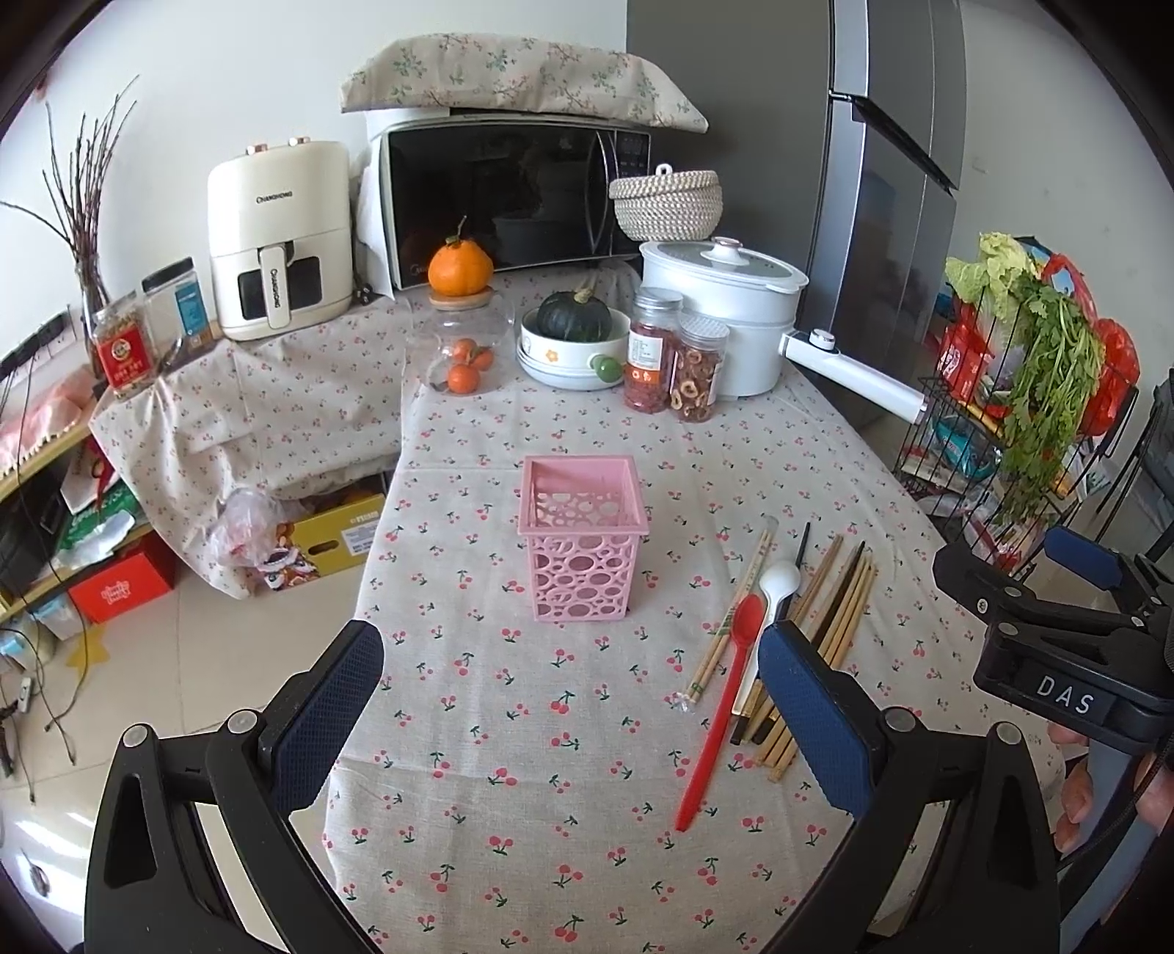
Determine the length of the pink basket at pixel <569, 568>. No need to be exact.
120 millimetres
Jaw opening for the pink basket at pixel <569, 568>? No need to be exact.
69 millimetres
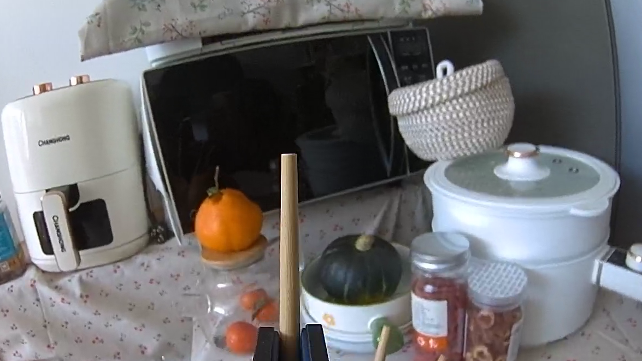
Jaw opening for the squash at pixel <228, 223>? No need to be exact.
77 millimetres
